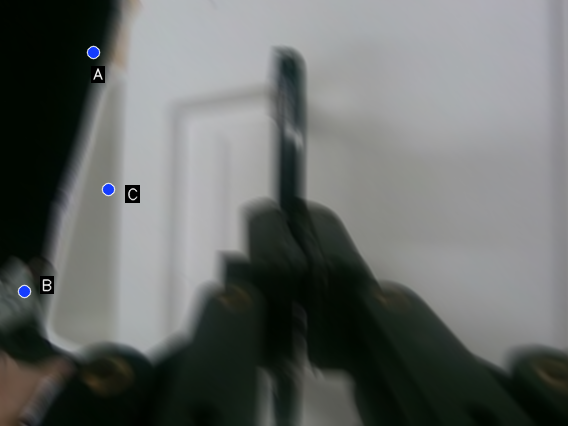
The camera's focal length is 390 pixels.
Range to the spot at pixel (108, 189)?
34 cm

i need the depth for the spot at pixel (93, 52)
123 cm

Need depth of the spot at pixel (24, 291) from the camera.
34 cm

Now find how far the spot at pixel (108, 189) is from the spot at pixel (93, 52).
113 cm

